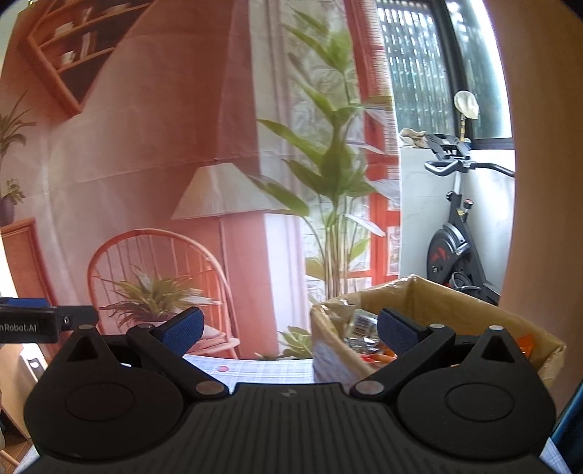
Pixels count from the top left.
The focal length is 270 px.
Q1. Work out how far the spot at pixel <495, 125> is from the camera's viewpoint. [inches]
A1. 44.8 in

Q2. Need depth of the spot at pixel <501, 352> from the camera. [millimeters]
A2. 63 mm

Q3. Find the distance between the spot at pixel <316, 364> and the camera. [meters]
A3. 0.356 m

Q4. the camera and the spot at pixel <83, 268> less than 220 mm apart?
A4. no

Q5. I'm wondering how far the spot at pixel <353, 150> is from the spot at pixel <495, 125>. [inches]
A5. 49.7 in

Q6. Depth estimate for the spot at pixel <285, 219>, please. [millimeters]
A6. 648 mm

